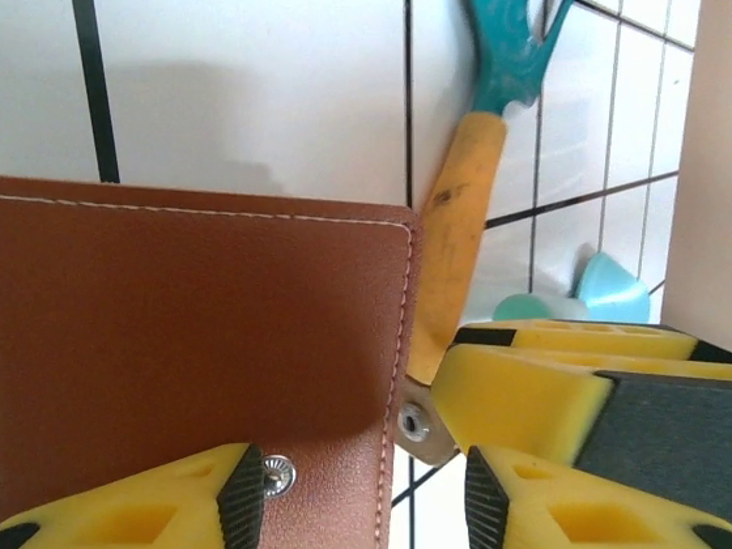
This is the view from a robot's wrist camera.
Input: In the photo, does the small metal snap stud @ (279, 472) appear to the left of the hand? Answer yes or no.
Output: yes
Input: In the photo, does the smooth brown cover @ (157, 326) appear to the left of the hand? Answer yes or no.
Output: yes
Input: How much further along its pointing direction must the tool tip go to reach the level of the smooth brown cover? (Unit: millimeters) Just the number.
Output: 8
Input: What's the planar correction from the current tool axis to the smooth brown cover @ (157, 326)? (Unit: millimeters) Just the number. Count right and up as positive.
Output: -36, 25
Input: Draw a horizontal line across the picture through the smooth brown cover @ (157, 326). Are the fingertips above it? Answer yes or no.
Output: no
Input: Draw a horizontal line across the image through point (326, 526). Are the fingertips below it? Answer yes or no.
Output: no
